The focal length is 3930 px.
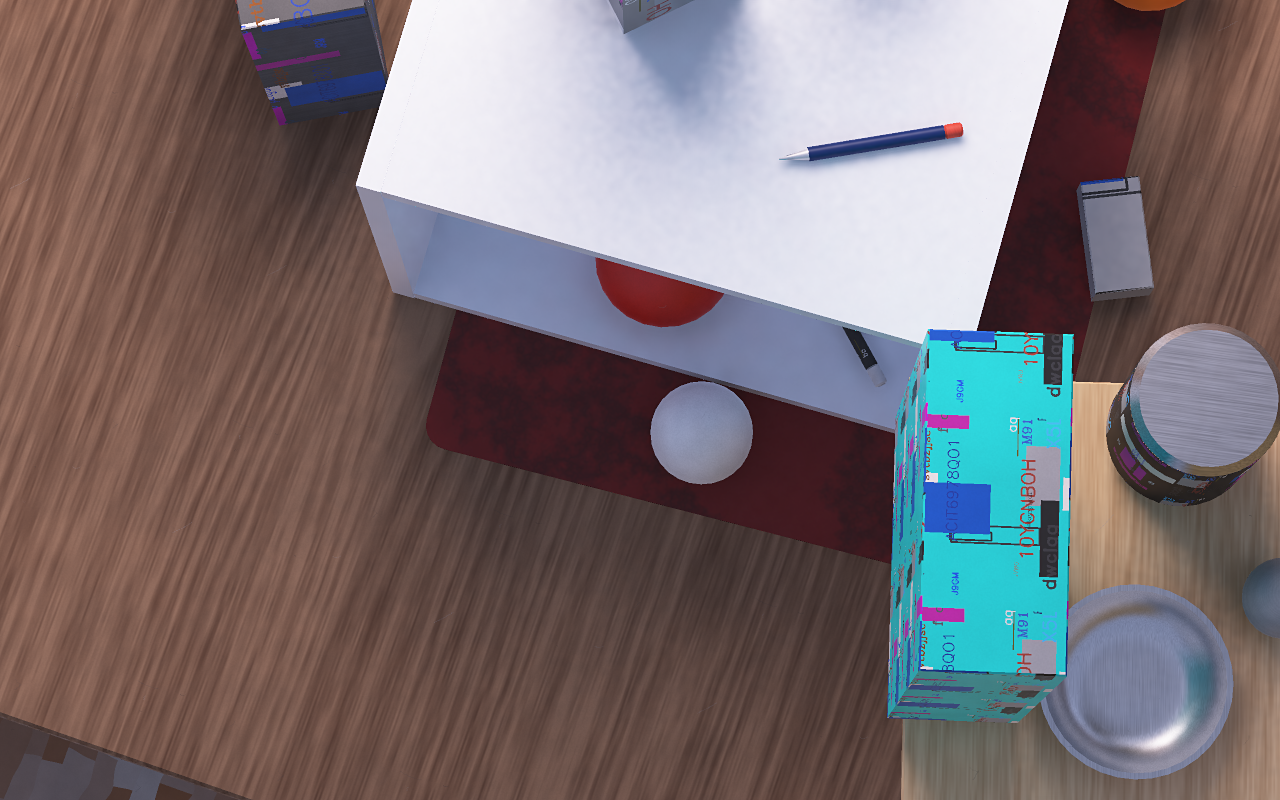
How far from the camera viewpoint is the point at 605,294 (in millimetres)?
2251

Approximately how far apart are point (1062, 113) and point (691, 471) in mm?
309

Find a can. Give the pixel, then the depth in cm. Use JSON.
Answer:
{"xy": [1194, 414], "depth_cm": 186.3}

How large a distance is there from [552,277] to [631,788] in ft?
0.968

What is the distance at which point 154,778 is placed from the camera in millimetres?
3151

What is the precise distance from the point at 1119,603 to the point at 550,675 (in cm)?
40.8

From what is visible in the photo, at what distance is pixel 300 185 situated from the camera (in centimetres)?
227.7

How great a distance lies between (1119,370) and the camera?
7.404 feet

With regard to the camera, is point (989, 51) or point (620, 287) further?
point (620, 287)

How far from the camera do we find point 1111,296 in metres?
2.253

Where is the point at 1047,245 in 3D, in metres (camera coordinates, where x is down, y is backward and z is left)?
(-0.089, -2.268, -0.235)

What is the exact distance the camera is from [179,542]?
2243 millimetres

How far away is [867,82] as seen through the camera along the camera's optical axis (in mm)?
1995

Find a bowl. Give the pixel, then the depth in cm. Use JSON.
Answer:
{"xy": [1140, 683], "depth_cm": 194.8}

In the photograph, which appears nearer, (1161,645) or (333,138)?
(1161,645)

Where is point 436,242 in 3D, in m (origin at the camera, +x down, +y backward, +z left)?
(-0.090, -2.257, 0.117)

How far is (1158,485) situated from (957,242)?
0.165 meters

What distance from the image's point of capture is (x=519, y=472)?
224.9 cm

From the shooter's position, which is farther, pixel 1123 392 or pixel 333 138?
pixel 333 138
